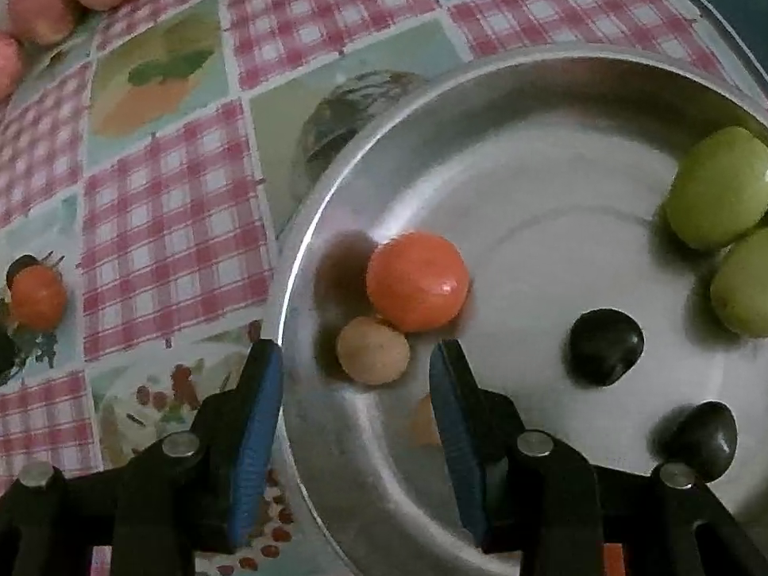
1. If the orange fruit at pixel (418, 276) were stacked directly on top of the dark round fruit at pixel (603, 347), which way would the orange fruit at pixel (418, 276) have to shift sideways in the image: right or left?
Right
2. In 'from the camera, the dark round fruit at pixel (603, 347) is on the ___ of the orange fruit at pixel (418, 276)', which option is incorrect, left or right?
Left
